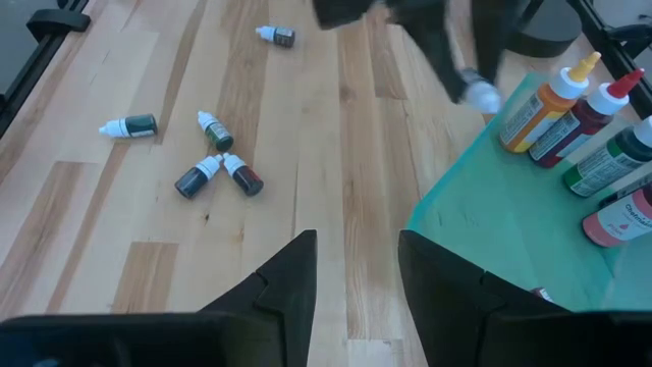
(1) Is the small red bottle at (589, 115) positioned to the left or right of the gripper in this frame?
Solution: Right.
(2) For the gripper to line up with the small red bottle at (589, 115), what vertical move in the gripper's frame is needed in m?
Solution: Up by 0.010 metres.
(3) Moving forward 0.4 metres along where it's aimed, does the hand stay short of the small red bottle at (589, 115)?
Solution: No.
